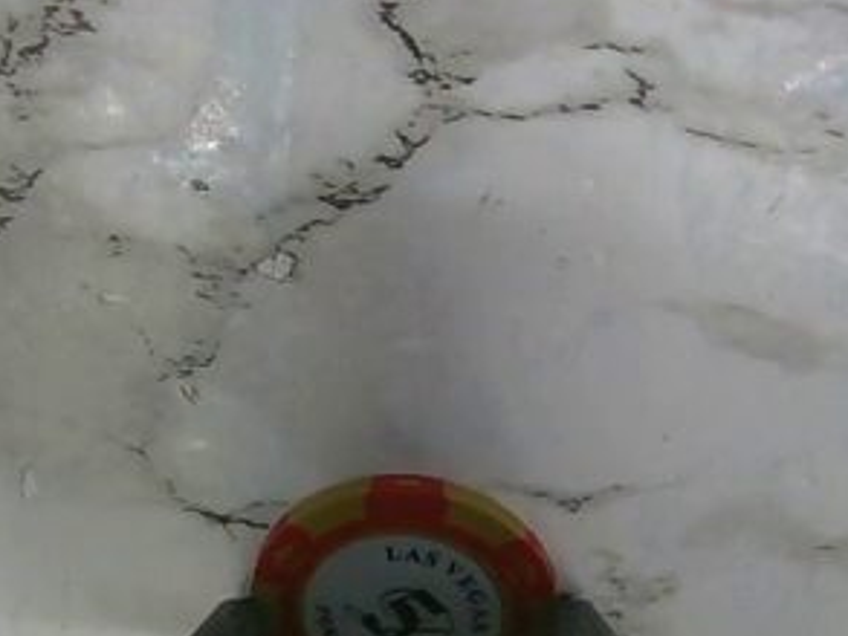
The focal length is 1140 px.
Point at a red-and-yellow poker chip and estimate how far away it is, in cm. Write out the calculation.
Location: (406, 591)
Edges: (256, 599), (554, 599)
Span in the image = 554 - 256 = 298 px
Real span: about 3.8 cm
Depth = focal length * real span / span in the image = 1140 * 3.8 / 298 = 14.5 cm
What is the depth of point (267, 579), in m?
0.14
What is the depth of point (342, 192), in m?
0.12
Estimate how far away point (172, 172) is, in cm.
11.8
